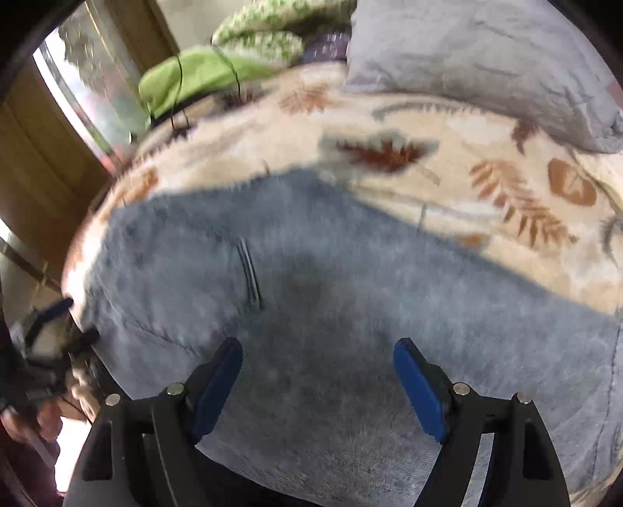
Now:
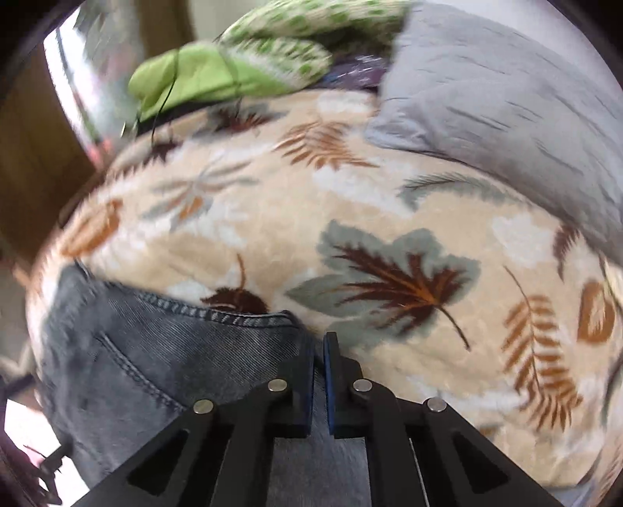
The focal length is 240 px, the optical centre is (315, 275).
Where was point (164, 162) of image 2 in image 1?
[185, 138]
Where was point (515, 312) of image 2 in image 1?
[478, 166]
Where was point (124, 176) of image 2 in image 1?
[151, 155]
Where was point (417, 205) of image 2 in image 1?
[386, 119]
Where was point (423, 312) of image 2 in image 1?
[397, 166]
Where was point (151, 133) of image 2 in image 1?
[170, 121]
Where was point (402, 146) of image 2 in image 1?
[370, 90]
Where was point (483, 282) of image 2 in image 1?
[444, 151]
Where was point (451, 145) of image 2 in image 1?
[407, 81]
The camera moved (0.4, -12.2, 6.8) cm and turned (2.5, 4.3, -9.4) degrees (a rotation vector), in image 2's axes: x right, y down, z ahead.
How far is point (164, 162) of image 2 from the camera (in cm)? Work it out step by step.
Match in image 1: (185, 138)
Lens distortion: too large to triangulate
Depth ≈ 31.3 cm
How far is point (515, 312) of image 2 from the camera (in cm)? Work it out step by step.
Match in image 1: (478, 166)
Lens distortion: too large to triangulate
Depth ≈ 16.7 cm
